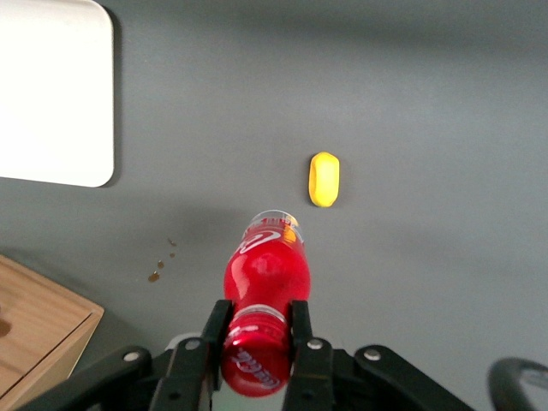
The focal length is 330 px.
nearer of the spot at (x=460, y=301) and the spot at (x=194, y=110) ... The spot at (x=194, y=110)
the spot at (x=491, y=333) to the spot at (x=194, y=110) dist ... 64.3 centimetres
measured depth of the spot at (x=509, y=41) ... 47.6 centimetres
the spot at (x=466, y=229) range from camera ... 54.4 centimetres
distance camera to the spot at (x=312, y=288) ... 57.0 centimetres
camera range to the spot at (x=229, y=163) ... 51.8 centimetres
